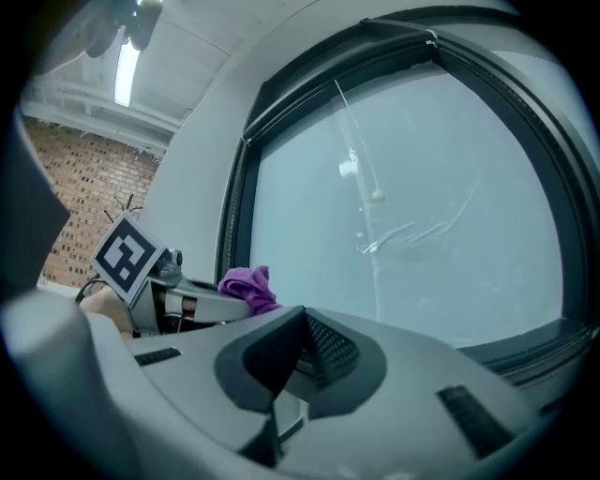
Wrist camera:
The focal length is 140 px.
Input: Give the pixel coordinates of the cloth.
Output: (248, 287)
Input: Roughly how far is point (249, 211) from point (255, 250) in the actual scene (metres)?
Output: 0.154 metres
